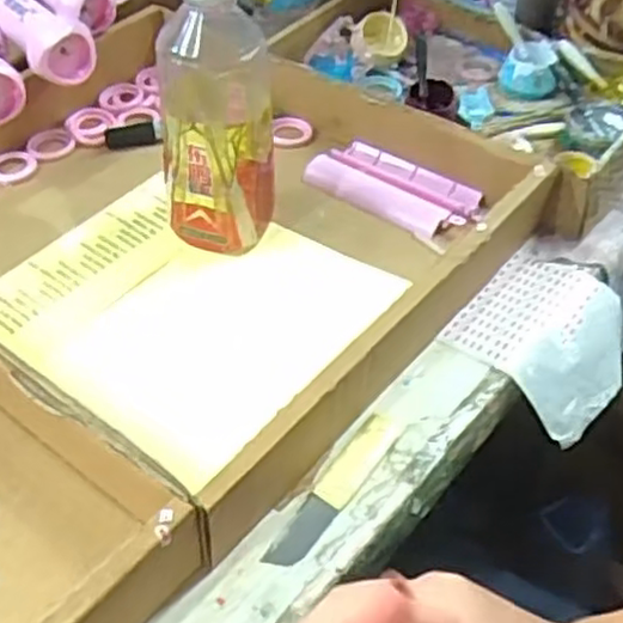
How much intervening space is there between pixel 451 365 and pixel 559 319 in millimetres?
82

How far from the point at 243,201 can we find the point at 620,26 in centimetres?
36.6

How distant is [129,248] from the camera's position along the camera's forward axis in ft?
1.821

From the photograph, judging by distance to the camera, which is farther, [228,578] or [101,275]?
[101,275]

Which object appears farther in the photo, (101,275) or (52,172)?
(52,172)

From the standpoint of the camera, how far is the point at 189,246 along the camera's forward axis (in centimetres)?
55.6

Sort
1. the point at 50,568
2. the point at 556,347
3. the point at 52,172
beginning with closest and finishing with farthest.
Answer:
the point at 50,568
the point at 556,347
the point at 52,172

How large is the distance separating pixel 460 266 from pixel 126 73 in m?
0.375

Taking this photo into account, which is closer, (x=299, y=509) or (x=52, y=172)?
(x=299, y=509)

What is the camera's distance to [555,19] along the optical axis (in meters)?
0.730

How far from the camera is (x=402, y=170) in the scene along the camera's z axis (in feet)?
2.036

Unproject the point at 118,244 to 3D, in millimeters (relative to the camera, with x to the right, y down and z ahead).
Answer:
(-132, -46, 558)

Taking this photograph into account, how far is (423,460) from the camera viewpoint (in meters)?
0.457

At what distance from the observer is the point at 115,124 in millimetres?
661

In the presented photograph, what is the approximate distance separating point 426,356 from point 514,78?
311mm

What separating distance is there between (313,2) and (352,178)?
21.5 centimetres

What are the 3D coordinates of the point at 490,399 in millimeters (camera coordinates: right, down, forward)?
(105, 52, 491)

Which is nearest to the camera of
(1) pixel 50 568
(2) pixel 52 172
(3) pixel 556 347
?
(1) pixel 50 568

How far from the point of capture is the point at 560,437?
20.32 inches

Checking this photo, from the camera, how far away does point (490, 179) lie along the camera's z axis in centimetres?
59.3

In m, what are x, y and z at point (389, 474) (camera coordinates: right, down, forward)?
(0.042, 0.089, 0.449)

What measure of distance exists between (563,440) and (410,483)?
0.124 m

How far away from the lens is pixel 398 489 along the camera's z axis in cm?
44.3
